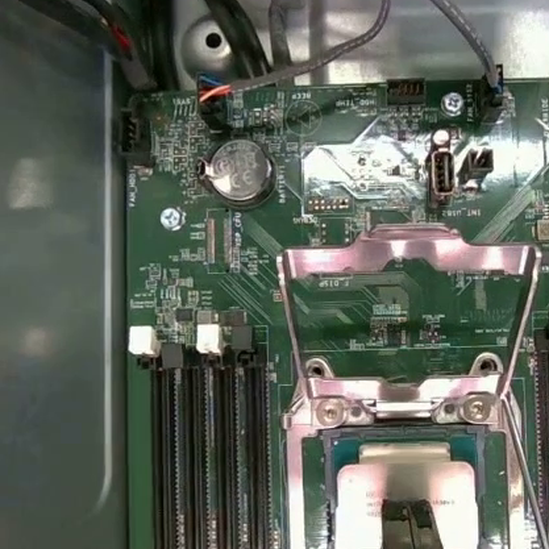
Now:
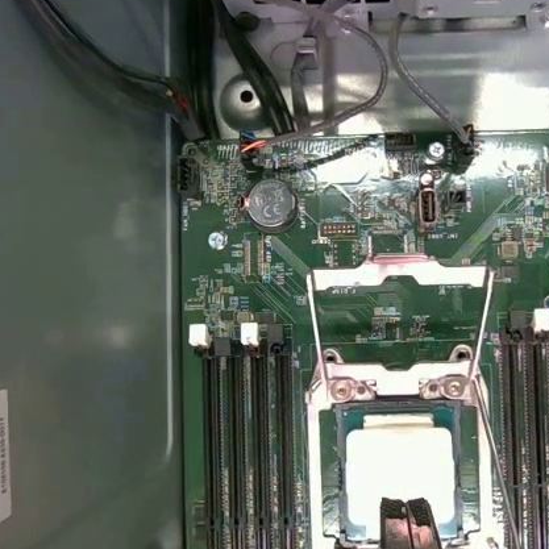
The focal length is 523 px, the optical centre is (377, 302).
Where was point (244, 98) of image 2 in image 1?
[210, 42]
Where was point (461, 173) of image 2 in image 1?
[484, 133]
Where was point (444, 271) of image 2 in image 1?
[469, 251]
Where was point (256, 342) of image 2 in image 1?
[217, 350]
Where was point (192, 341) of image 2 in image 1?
[134, 349]
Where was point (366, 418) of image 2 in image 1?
[363, 447]
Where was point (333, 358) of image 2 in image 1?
[321, 371]
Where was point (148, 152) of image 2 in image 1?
[75, 99]
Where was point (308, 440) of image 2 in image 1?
[288, 476]
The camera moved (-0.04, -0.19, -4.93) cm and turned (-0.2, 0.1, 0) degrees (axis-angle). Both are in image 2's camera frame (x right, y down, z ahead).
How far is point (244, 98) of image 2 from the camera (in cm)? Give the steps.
Same point in image 1: (210, 42)
Lens distortion: small
Corrected for the turn = (210, 42) rotated by (0.2, -0.1, 0) degrees = (209, 40)
Parallax in y = 40 - 98 = -58 px
Pixels from centre = 40 - 302 = -262 px
Depth = (focal length * move down - pixels from centre * move ahead) / parallax = (523 * (-0.19) - (-262) * (-4.93)) / (-58) = (-99.37 - 1291.66) / (-58) = -1391.03 / (-58) = 24.0 cm
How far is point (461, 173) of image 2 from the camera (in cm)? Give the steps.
Same point in image 1: (484, 133)
Lens distortion: small
Corrected for the turn = (484, 133) rotated by (0.2, -0.1, 0) degrees = (483, 131)
Parallax in y = 131 - 173 = -42 px
Pixels from centre = 131 - 302 = -171 px
Depth = (focal length * move down - pixels from centre * move ahead) / parallax = (523 * (-0.19) - (-171) * (-4.93)) / (-42) = (-99.37 - 843.03) / (-42) = -942.4 / (-42) = 22.4 cm
